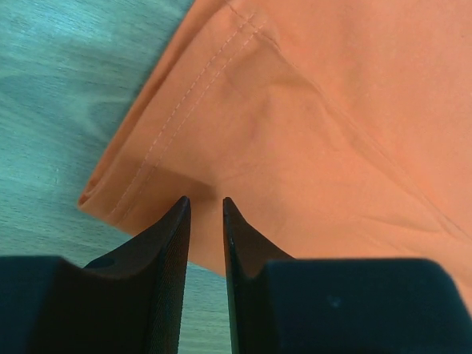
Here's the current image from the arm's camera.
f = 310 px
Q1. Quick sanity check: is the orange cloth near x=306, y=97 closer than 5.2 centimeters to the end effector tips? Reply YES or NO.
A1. NO

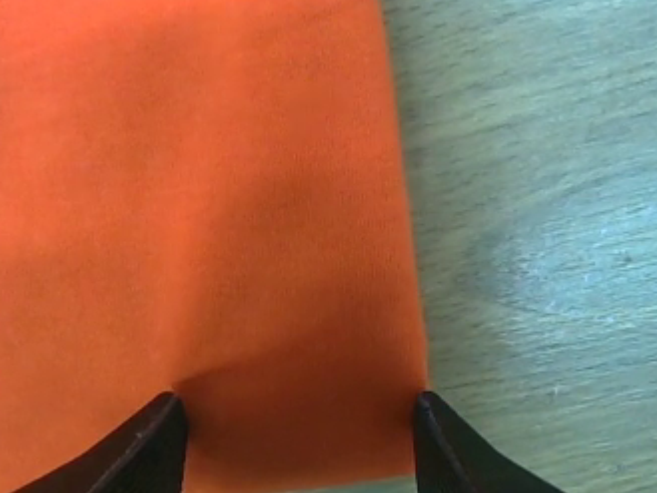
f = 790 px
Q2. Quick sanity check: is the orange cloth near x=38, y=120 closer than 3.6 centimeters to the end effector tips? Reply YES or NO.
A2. NO

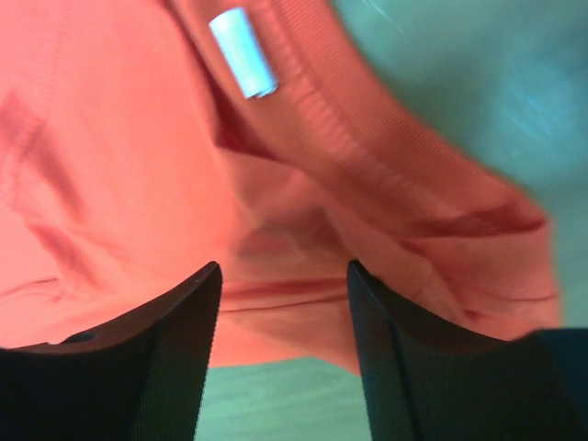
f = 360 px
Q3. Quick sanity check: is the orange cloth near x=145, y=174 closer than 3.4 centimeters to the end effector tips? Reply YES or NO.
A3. NO

